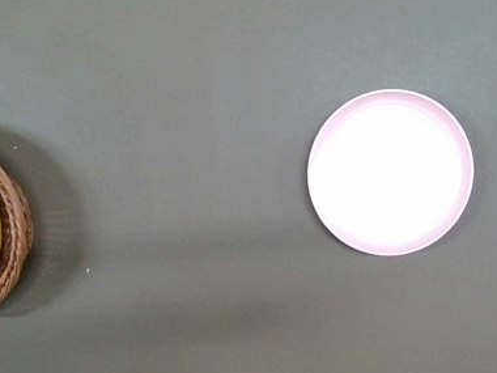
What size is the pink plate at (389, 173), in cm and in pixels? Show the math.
True size ≈ 19.9 cm
Opposite edges: (306, 172), (474, 172)
Apparent size = 474 - 306 = 168 px
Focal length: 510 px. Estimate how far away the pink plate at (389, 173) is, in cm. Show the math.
Distance = focal length · true size / apparent size = 510 · 19.9 / 168 = 60.4 cm
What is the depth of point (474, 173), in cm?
62.3
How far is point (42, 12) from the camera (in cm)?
61.0
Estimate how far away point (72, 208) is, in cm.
65.4
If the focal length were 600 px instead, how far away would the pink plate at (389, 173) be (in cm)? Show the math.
Distance = focal length · true size / apparent size = 600 · 19.9 / 168 = 71.1 cm
